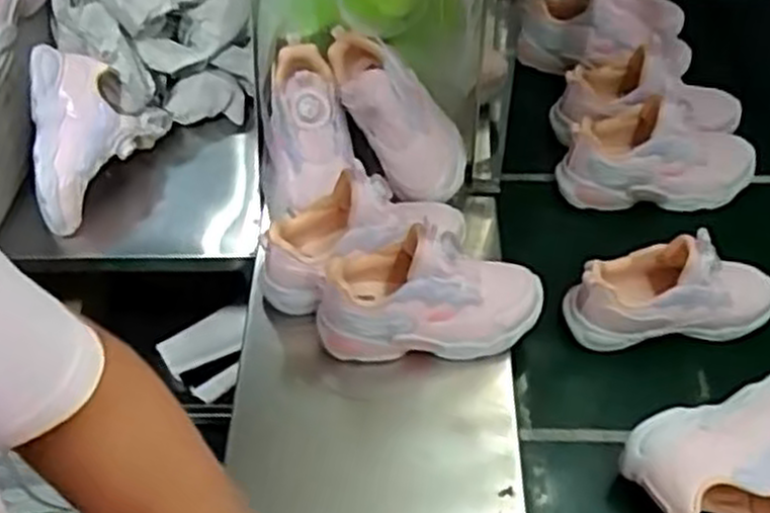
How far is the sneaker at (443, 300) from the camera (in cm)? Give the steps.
Edge pixels: (319, 296), (543, 290)
Physical span across the view: about 19.1 cm
Span in the image = sqrt((543 - 319)^2 + (296 - 290)^2) = 224 px
Focal length: about 810 px
Depth = focal length * physical span / span in the image = 810 * 19.1 / 224 = 69.1 cm
